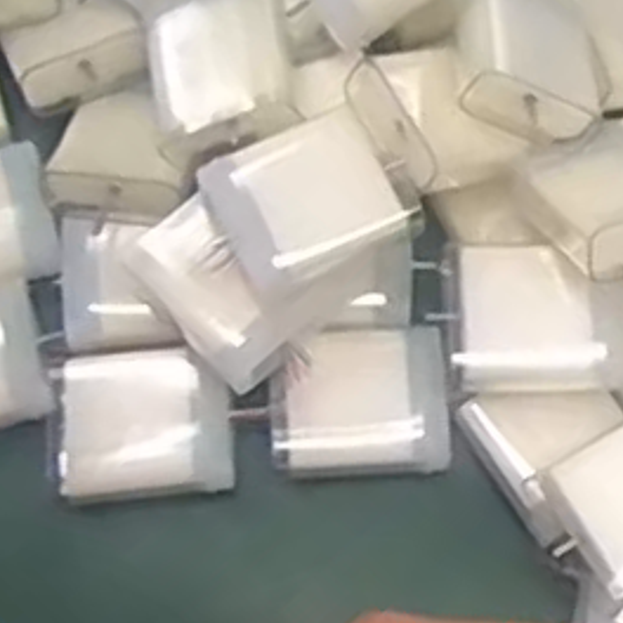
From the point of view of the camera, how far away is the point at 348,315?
15.54 inches

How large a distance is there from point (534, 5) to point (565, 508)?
0.145 meters

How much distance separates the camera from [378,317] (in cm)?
39.8

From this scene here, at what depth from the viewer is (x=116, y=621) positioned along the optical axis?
0.389 meters

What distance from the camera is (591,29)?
0.409 meters

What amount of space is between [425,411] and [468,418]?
1.2cm

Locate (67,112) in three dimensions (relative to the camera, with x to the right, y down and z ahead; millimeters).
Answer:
(-75, -61, 413)

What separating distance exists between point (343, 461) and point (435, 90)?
0.375ft

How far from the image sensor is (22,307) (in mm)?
404

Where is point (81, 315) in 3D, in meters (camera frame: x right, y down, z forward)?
(-0.068, 0.001, 0.399)

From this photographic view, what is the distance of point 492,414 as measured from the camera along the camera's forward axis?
387 millimetres

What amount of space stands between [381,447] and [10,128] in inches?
6.00

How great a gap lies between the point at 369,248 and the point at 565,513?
9.1 cm

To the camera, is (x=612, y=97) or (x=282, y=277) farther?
(x=612, y=97)

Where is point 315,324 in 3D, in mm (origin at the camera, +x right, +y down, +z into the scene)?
(1, 4, 386)

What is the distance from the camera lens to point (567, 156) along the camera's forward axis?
1.278 ft

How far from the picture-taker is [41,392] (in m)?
0.397

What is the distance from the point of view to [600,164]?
0.390 m

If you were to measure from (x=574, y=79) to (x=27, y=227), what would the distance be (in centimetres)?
16.9
